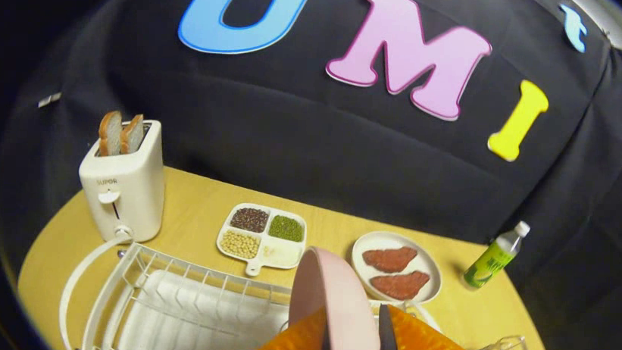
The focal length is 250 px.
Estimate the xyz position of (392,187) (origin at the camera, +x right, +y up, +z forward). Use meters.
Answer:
(0.222, -0.037, 0.650)

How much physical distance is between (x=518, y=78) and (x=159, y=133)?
2.912ft

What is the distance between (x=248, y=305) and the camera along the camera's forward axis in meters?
0.295

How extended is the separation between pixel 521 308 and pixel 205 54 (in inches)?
41.47

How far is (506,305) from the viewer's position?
38.1cm

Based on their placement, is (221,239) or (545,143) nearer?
(221,239)

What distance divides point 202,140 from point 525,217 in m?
1.163

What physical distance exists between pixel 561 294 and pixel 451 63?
105.2 centimetres

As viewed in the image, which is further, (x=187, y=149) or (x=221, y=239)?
(x=187, y=149)

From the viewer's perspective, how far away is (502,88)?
0.494m

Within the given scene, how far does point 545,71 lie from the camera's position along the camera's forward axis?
440mm

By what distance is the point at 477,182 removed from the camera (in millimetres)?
650

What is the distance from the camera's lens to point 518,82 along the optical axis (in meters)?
0.479

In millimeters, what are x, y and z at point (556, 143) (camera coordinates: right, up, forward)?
(873, 185, 568)

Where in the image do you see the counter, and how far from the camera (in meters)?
[196,201], 0.496 meters

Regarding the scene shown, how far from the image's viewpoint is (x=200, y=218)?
45.6cm

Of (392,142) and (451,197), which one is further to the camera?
(451,197)

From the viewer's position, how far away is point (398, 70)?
49.3 centimetres
